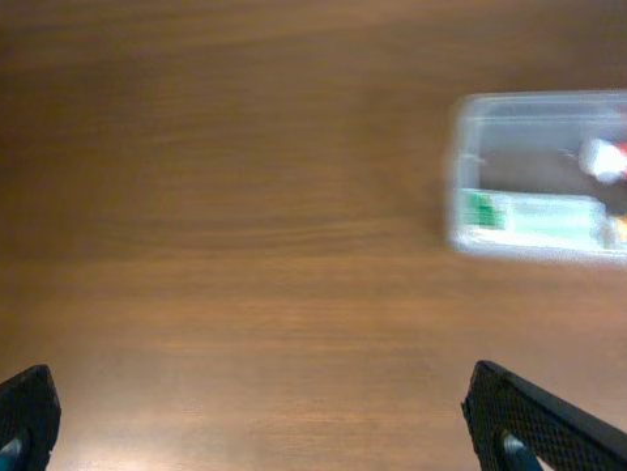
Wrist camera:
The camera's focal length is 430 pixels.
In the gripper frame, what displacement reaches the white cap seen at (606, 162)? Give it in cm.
Right by 31.7 cm, then down by 3.9 cm, then forward by 31.2 cm
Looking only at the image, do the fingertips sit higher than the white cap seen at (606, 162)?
No
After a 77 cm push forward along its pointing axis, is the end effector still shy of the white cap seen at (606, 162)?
No
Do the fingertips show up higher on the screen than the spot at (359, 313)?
No
